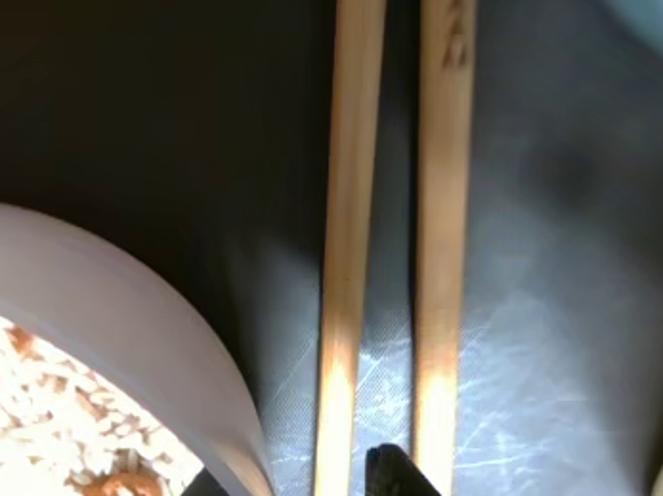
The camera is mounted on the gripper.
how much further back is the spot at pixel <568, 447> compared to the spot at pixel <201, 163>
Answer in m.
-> 0.022 meters.
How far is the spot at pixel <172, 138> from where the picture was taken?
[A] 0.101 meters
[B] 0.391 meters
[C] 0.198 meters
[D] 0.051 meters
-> [A] 0.101 meters
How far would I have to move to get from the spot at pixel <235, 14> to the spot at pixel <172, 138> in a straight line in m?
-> 0.022 meters.
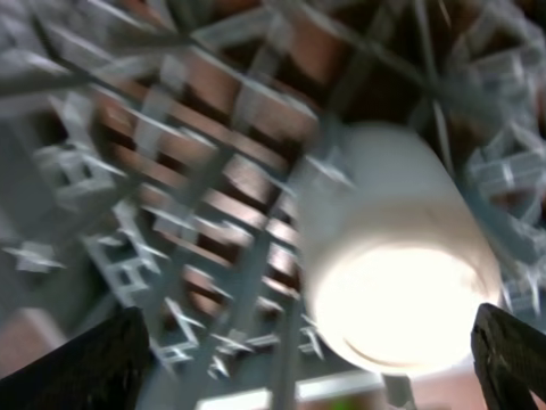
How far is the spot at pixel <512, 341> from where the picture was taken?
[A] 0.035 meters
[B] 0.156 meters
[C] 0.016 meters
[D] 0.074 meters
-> [D] 0.074 meters
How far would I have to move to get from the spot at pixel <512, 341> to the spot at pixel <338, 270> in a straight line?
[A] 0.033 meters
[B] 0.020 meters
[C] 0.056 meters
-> [C] 0.056 meters
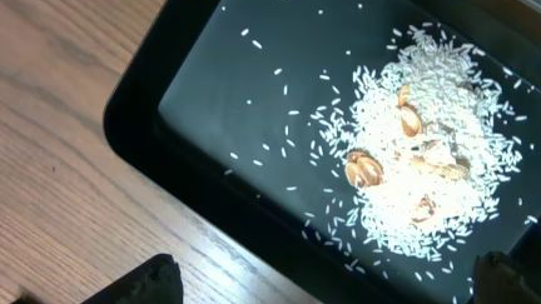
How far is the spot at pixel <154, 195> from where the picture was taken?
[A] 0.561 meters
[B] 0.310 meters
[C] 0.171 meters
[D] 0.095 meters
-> [B] 0.310 meters
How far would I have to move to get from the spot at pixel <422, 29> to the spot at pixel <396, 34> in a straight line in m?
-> 0.016 meters.
